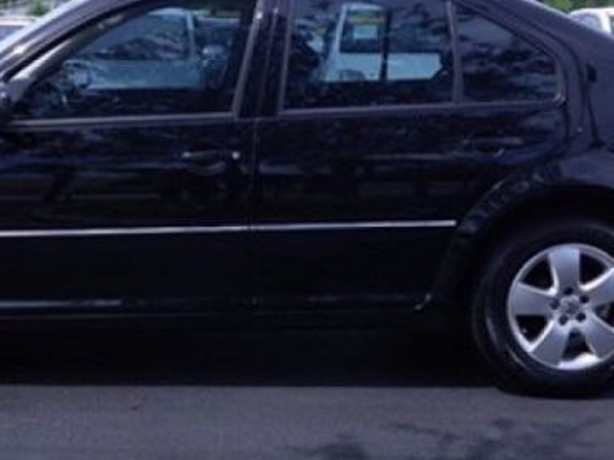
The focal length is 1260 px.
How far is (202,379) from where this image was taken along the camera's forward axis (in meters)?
5.25

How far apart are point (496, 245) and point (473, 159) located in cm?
36

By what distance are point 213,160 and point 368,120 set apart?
619 mm

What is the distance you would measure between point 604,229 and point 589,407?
2.27 ft

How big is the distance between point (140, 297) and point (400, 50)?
1.40 m

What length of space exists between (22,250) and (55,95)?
24.2 inches

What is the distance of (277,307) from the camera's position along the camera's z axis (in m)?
4.96

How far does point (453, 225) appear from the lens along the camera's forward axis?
16.3 ft

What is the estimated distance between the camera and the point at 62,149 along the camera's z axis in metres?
4.80

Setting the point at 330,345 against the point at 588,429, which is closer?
the point at 588,429

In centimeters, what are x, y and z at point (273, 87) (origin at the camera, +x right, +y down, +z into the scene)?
(-13, -55, 487)

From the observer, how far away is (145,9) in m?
4.92

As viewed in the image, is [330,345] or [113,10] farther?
[330,345]

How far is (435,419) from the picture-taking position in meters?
4.86

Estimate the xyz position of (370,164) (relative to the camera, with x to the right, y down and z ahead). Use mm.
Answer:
(242, -254, 4886)

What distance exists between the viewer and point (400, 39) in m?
5.00

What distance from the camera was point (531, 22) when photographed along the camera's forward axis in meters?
5.10

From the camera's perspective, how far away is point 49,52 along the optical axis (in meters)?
4.84

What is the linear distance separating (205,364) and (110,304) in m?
0.70

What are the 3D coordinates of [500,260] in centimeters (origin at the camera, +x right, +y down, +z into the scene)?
(75, 12, 500)
